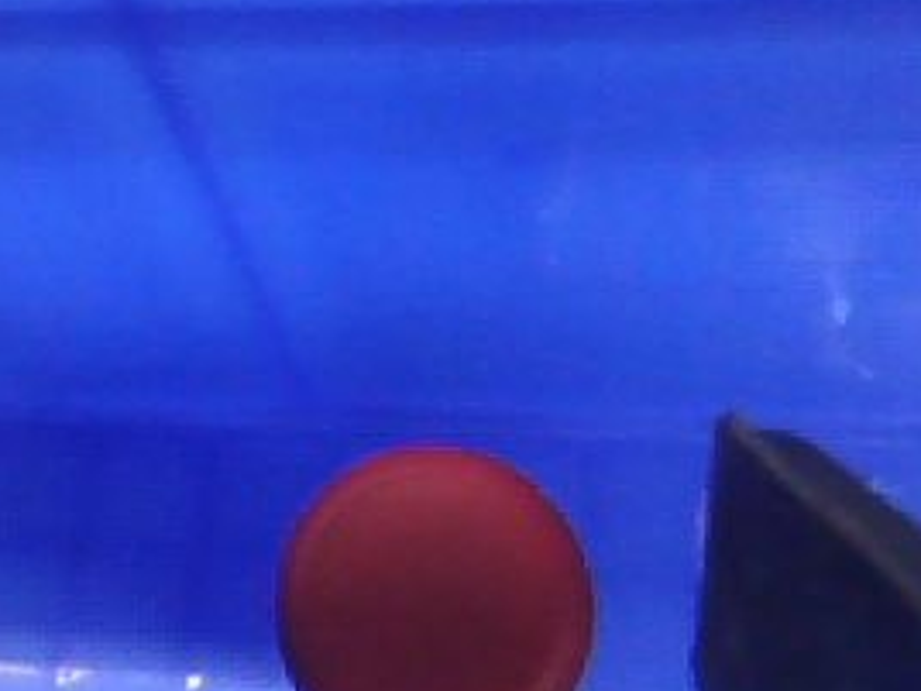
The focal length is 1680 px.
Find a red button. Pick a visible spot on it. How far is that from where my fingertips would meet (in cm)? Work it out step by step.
Where the fingertips would meet: at (263, 576), depth ≈ 11.7 cm
Red button: at (434, 582), depth ≈ 20.2 cm
Ahead = object depth - fingertip depth = 20.2 - 11.7 = 8.5 cm
Right of the fingertips ≈ 2.1 cm
Down from the fingertips ≈ 2.4 cm
Straight-line distance = √(ahead² + right² + down²) = √(8.5² + 2.1² + 2.4²) = 9.1 cm
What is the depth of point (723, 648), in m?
0.11
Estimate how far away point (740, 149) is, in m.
0.20
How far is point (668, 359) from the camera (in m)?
0.25
